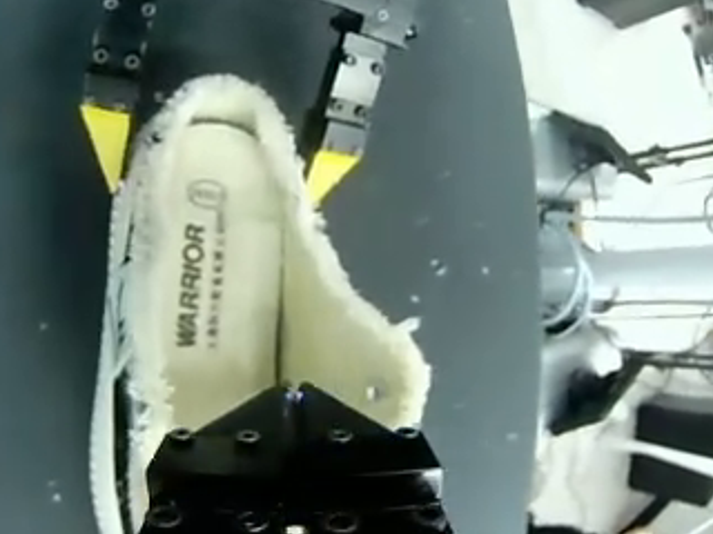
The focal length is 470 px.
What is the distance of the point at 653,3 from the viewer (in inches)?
63.46

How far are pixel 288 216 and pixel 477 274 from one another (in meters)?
0.158

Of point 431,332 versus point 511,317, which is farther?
point 511,317

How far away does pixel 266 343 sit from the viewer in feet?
0.649

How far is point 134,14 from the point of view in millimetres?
136

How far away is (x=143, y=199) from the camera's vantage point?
0.150 metres

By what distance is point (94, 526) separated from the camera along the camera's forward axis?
7.01 inches

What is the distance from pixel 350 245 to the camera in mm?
253

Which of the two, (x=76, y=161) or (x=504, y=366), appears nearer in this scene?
(x=76, y=161)

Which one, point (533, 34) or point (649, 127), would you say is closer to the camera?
point (533, 34)

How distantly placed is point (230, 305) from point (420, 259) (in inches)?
4.97

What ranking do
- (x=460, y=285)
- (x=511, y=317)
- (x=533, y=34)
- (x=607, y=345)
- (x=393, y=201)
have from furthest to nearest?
(x=533, y=34)
(x=607, y=345)
(x=511, y=317)
(x=460, y=285)
(x=393, y=201)

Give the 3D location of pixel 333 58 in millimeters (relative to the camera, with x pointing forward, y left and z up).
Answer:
(184, 8, 87)

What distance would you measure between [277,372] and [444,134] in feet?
0.600

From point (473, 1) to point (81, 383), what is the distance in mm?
369

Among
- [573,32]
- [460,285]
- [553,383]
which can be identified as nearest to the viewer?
[460,285]

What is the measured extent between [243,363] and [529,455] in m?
0.260

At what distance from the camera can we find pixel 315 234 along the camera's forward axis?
182mm

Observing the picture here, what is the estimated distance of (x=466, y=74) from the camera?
0.308m

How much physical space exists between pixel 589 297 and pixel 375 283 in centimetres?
92.8

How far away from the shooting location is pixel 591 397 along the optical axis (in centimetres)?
99.4

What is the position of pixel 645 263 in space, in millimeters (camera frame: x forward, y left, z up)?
(869, -617, -8)

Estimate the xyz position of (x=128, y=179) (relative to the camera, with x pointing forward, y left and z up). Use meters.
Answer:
(0.158, 0.084, 0.032)
